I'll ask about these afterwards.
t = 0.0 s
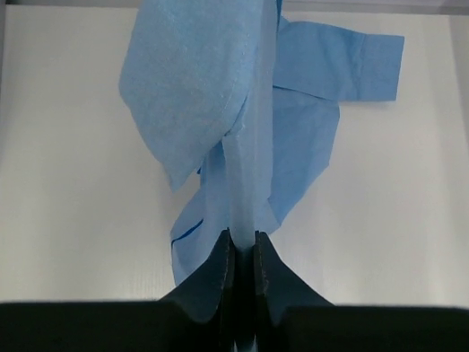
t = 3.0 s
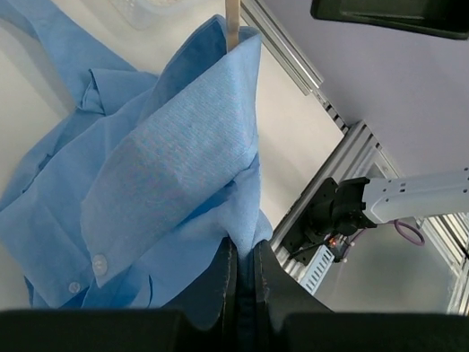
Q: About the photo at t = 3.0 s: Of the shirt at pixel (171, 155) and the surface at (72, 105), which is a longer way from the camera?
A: the surface at (72, 105)
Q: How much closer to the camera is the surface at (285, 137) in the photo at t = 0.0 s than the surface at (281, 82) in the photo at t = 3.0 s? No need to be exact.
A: 25 cm
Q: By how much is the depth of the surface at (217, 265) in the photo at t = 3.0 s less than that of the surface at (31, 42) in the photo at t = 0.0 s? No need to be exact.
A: 47 cm
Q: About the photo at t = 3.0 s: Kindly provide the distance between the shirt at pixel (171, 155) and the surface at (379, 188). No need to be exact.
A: about 47 cm
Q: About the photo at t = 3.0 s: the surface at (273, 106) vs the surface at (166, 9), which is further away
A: the surface at (273, 106)
